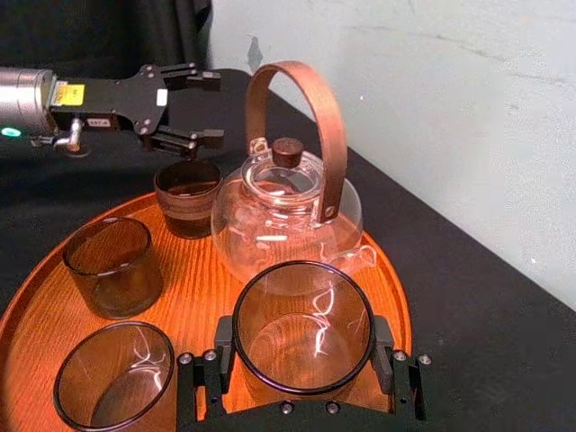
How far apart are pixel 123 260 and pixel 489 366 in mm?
331

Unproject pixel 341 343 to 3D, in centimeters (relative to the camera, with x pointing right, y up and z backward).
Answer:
(2.9, -6.9, -19.9)

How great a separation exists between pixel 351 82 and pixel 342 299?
1.341 feet

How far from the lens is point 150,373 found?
0.266 meters

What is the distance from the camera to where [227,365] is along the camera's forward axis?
155 mm

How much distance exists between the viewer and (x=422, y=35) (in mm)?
386

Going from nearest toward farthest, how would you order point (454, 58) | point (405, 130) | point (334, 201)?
1. point (334, 201)
2. point (454, 58)
3. point (405, 130)

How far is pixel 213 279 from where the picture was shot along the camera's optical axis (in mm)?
340

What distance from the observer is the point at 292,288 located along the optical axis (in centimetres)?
19.9

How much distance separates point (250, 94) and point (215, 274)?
0.170 m

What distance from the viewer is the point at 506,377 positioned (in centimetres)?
27.7

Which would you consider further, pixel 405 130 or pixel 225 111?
pixel 225 111

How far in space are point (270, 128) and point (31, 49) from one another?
611 mm

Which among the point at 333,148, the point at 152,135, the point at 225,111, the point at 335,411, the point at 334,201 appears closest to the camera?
the point at 335,411

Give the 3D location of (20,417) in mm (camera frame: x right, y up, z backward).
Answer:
(-184, -134, -240)

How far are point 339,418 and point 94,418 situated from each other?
0.206 m

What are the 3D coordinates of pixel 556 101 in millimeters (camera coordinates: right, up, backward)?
(223, 101, -294)

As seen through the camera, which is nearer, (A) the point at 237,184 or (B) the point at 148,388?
(B) the point at 148,388

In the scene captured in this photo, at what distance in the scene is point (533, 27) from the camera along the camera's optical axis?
293 mm

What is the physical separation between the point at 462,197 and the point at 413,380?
1.018ft

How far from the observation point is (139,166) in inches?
19.26

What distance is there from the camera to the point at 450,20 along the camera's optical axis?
352mm

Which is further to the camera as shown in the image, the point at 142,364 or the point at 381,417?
the point at 142,364
